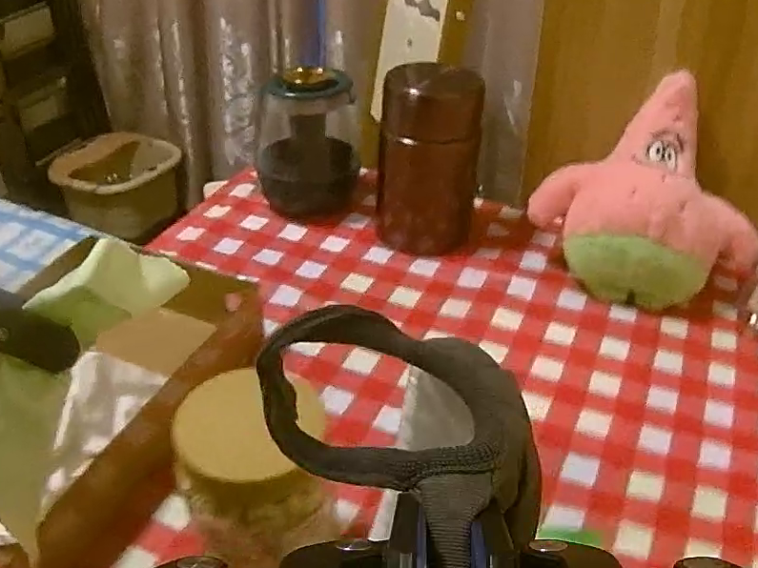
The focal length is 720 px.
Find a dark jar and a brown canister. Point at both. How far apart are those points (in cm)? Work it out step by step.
Dark jar: at (306, 141), depth ≈ 79.7 cm
Brown canister: at (434, 107), depth ≈ 70.6 cm
Offset in the image plane ≈ 15.0 cm
Depth offset = 79.7 − 70.6 = 9.1 cm
Total distance = √(offset in the image plane² + depth offset²) = √(15.0² + 9.1²) = 17.5 cm
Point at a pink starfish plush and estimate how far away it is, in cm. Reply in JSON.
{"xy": [645, 236], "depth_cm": 68.2}
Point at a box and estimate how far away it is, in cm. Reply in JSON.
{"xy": [115, 498], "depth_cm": 49.1}
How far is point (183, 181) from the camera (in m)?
2.203
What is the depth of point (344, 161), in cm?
82.6
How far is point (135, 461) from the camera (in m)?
0.507
